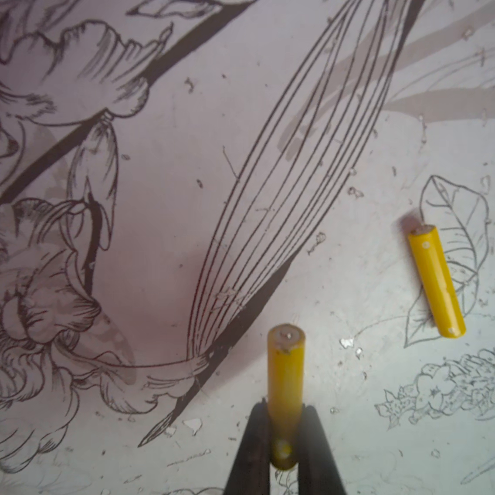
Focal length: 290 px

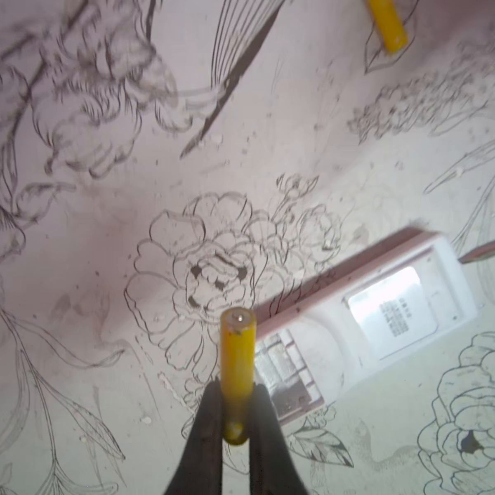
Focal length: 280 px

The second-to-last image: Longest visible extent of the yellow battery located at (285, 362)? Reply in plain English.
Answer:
I'd say 4.5 centimeters.
